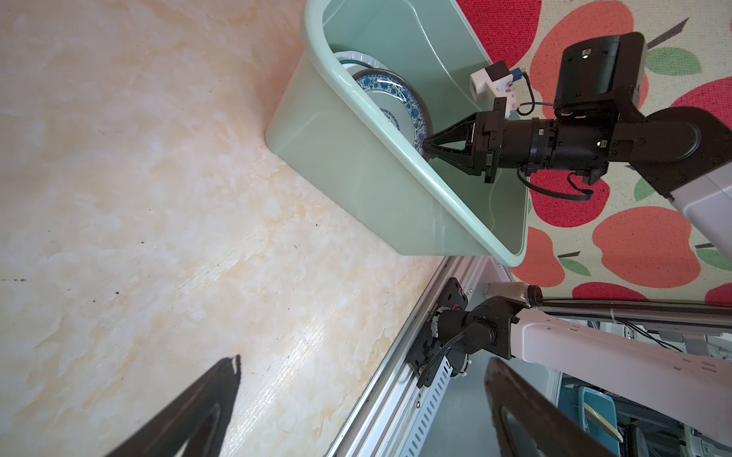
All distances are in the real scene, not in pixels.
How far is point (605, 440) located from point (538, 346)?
0.95 meters

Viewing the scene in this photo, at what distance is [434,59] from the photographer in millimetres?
382

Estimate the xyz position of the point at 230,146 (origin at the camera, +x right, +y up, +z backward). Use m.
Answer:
(-0.164, 0.092, -0.322)

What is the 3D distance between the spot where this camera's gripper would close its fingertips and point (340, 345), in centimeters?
29.4

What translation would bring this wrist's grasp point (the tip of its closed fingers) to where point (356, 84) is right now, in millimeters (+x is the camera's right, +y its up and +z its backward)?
(-4, 151, -101)

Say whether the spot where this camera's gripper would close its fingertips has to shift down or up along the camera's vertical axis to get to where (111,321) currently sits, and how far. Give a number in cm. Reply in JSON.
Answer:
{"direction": "down", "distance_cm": 3.3}

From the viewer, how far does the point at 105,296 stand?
235mm

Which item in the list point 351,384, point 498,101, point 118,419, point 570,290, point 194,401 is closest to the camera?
point 194,401

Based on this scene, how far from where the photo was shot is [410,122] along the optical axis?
1.230 ft

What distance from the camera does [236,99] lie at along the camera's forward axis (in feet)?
1.10

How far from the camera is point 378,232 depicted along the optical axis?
40.9 cm

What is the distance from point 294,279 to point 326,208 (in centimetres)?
10.9

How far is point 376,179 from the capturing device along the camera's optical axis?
287 millimetres

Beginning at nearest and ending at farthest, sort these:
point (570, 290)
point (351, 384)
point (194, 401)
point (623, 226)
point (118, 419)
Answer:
1. point (194, 401)
2. point (118, 419)
3. point (351, 384)
4. point (623, 226)
5. point (570, 290)

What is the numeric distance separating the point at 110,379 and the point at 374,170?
304 millimetres

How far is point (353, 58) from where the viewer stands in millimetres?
349

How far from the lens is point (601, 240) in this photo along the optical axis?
1.762 ft

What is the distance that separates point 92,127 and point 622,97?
50.4cm

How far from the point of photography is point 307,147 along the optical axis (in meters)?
0.30

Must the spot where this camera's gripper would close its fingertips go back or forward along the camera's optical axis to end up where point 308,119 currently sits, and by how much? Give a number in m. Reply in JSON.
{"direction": "forward", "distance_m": 0.160}

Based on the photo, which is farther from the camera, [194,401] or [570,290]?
[570,290]

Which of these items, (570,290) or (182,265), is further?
(570,290)

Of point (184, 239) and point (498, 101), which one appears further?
point (498, 101)

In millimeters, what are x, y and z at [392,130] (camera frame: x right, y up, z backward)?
(26, 73, -212)

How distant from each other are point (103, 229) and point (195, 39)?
0.24 meters

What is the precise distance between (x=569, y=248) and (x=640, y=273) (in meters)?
0.12

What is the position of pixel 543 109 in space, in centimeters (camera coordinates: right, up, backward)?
(33.6, 19.9, -47.2)
